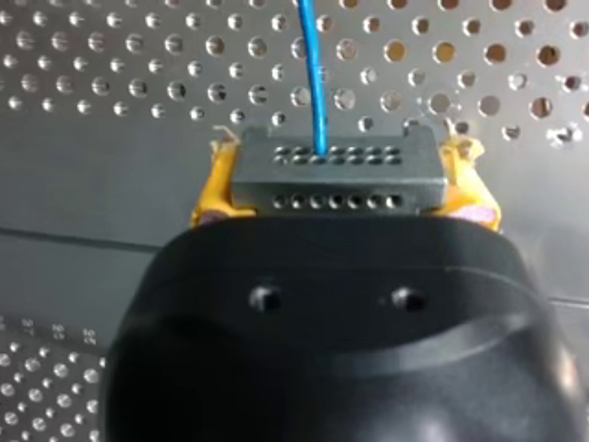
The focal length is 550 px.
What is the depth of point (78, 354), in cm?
31.4
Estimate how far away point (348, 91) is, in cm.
23.9
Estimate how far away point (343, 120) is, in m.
0.243
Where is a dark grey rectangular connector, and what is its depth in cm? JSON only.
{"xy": [380, 174], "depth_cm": 12.3}
